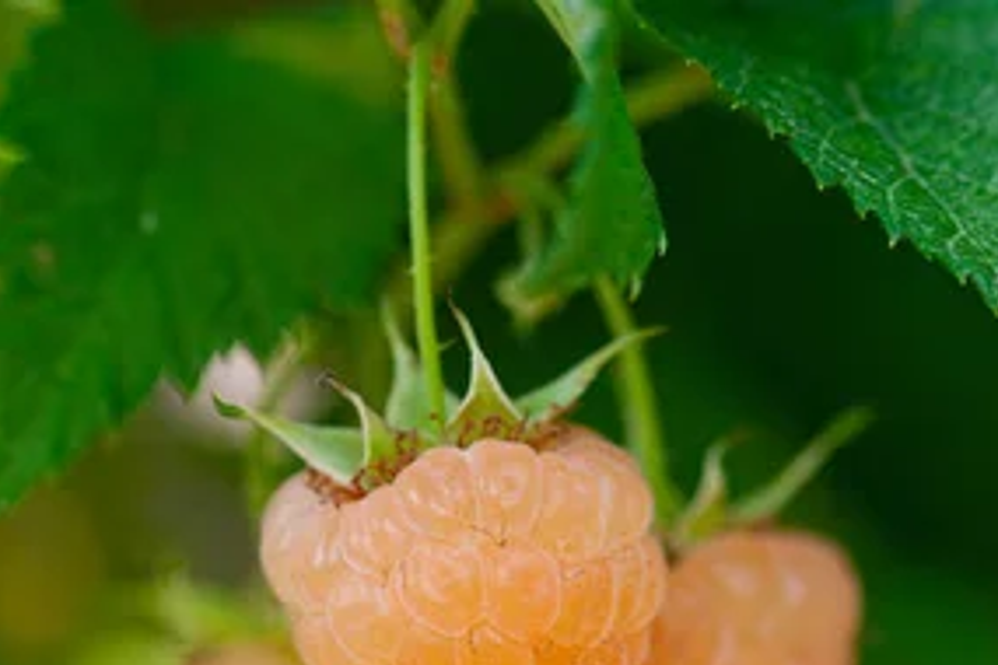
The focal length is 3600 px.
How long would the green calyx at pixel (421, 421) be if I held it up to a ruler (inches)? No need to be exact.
1 inch
